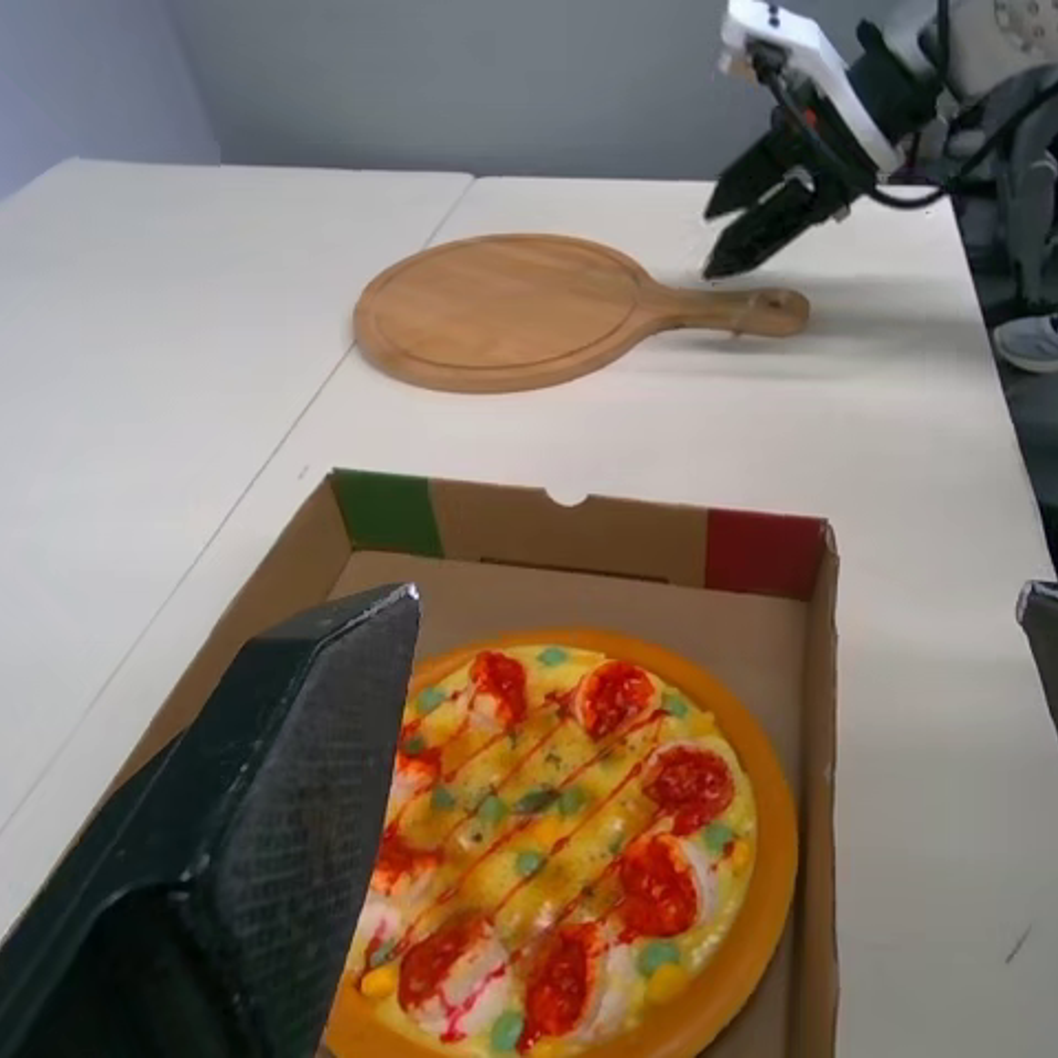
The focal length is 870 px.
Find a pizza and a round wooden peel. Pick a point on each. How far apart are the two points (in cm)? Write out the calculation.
Pizza: at (563, 869), depth ≈ 26.6 cm
Round wooden peel: at (494, 314), depth ≈ 54.1 cm
Difference across the image ≈ 24.9 cm
Depth difference = 54.1 - 26.6 = 27.5 cm
Total distance = sqrt(difference across the image^2 + depth difference^2) = sqrt(24.9^2 + 27.5^2) = 37.1 cm
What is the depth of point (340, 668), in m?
0.077
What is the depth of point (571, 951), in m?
0.246
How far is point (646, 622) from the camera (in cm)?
36.1
